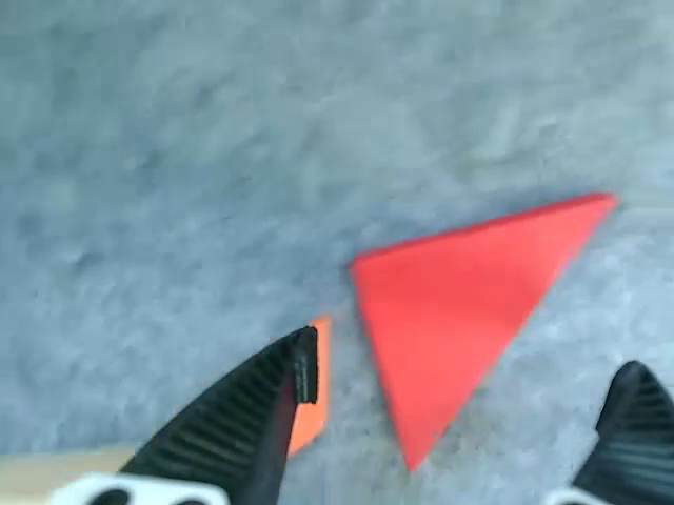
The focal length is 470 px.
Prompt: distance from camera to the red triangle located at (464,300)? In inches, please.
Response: 5.2 inches

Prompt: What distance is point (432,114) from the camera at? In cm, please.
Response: 12.3 centimetres

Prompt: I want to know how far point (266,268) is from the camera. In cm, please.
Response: 13.7 centimetres

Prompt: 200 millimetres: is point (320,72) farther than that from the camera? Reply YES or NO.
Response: NO

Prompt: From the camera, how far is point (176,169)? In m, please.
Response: 0.131 metres

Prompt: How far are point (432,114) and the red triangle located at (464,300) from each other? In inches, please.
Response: 2.0 inches

